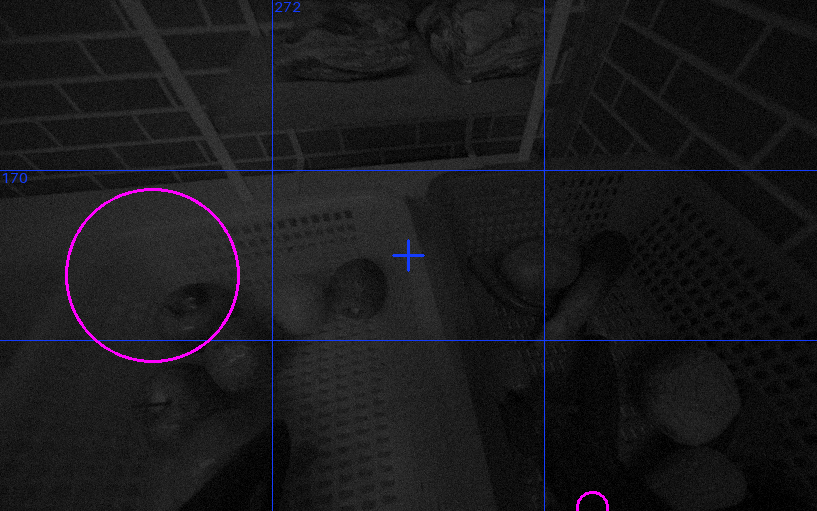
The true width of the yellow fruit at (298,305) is 5 centimetres.
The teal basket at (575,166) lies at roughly 30 centimetres from the camera.
